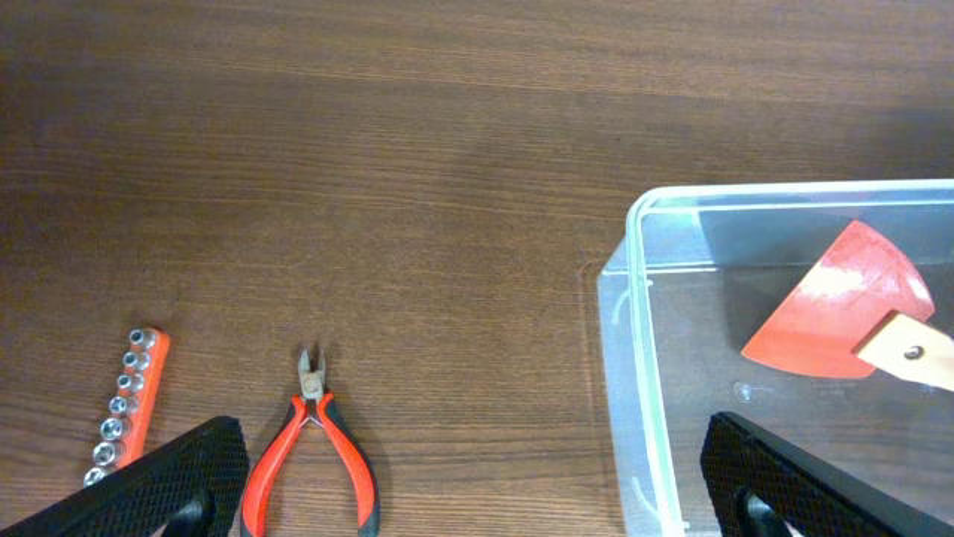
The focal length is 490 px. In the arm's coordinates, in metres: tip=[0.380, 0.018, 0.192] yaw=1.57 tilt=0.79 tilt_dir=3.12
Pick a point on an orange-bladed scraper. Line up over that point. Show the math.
Orange-bladed scraper: at (845, 328)
Where the gripper would land: (468, 439)
Gap right in the image ~ 0.221 m
Gap up in the image ~ 0.064 m
Image right, in the arm's axes = (cos(yaw), sin(yaw)) = (cos(1.57), sin(1.57)) = (0.001, 1.000)
Image up, in the arm's axes = (-sin(yaw), cos(yaw)) = (-1.000, 0.001)
Move = gap right * image right + gap up * image up = 0.221 * (0.001, 1.000) + 0.064 * (-1.000, 0.001) = (-0.064, 0.221) m
Target = tip + move = (0.380, 0.018) + (-0.064, 0.221) = (0.316, 0.239) m
Distance to move = sqrt((-0.064)**2 + 0.221**2) = 0.230 m
Lined up to begin with (within 0.02 m)? 0.230 >= 0.02, so no
